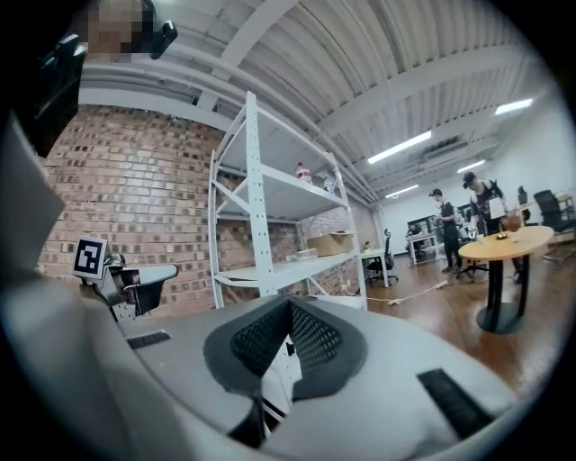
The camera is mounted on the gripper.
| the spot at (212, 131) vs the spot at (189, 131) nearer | the spot at (189, 131) |
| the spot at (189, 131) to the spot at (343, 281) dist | 2.8 metres |
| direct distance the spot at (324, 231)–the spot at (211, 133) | 1.9 metres |
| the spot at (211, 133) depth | 1.1 metres |
